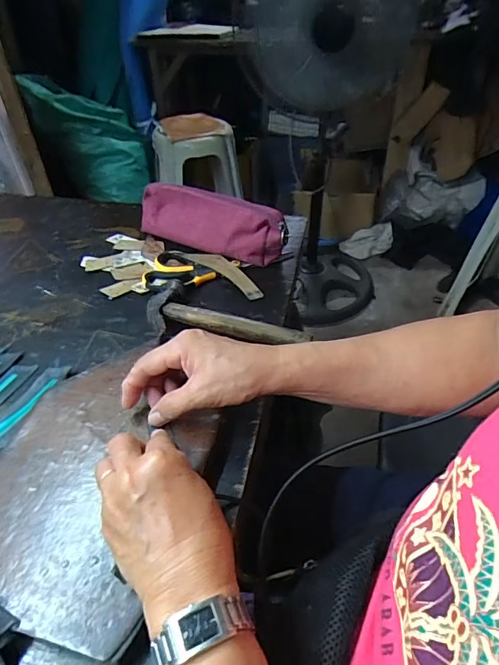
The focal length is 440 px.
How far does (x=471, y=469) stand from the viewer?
0.721 ft

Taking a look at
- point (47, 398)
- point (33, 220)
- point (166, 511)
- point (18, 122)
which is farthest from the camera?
point (18, 122)

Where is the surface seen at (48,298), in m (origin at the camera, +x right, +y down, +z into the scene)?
(-0.259, -0.044, 0.561)

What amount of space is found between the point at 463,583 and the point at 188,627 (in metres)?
0.14

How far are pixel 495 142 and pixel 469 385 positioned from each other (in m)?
1.72

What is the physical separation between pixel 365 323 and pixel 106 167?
1245mm

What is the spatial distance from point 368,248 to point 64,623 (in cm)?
175.5

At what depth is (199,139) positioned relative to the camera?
1.49 metres

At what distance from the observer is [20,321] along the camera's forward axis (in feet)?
1.74

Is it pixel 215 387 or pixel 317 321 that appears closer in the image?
pixel 215 387

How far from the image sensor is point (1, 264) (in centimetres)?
63.2

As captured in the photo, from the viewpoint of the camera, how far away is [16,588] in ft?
0.97

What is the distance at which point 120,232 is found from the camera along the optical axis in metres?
0.67

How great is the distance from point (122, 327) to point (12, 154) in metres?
1.97

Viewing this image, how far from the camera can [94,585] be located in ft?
0.97

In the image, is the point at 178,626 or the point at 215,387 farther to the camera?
the point at 215,387

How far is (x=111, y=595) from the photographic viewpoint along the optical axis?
290mm

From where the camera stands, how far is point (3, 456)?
372mm

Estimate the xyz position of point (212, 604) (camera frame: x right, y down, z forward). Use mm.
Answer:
(-20, 147, 236)

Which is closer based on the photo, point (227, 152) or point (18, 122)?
point (18, 122)

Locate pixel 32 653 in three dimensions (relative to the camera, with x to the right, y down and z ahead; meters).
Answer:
(-0.142, 0.211, 0.286)

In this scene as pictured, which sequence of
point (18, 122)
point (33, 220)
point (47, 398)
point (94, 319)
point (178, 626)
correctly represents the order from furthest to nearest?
1. point (18, 122)
2. point (33, 220)
3. point (94, 319)
4. point (47, 398)
5. point (178, 626)

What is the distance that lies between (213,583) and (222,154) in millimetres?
1521
